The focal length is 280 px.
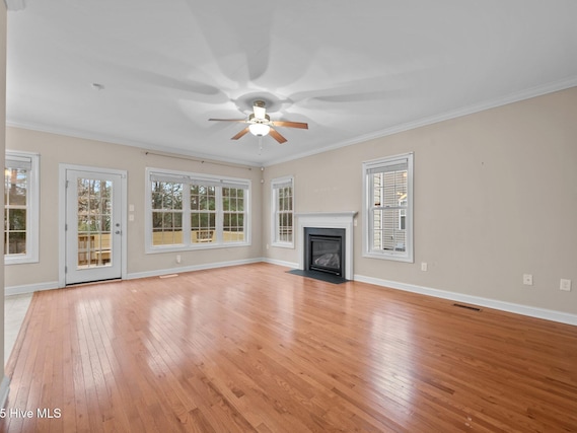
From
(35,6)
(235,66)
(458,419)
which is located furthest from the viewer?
(235,66)

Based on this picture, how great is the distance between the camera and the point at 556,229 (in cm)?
307

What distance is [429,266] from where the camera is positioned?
164 inches

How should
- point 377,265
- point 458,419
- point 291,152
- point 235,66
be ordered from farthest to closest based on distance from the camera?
1. point 291,152
2. point 377,265
3. point 235,66
4. point 458,419

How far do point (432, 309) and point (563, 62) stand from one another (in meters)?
2.97

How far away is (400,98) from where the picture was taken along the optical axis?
3.51 m

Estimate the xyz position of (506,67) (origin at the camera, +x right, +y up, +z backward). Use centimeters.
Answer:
(223, 152, -277)

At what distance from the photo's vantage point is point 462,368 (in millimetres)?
2145

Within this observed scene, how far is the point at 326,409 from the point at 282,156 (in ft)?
18.5

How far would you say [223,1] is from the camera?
1964 millimetres

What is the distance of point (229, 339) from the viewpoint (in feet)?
8.94

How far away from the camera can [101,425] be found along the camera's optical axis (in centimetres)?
160

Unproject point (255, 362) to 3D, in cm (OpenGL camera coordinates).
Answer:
(-27, -121, -228)

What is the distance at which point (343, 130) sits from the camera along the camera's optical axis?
4788 mm

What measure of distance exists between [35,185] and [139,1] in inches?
161

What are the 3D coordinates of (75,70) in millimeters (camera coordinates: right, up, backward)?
(-2191, 1505, -2876)

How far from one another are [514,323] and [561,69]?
2.73m

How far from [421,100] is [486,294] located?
8.82ft

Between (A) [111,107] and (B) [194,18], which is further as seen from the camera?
(A) [111,107]

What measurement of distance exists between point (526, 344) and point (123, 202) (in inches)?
247

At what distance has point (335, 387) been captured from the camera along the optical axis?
1920mm

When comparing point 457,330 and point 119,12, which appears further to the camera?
point 457,330

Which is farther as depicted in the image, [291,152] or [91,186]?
[291,152]
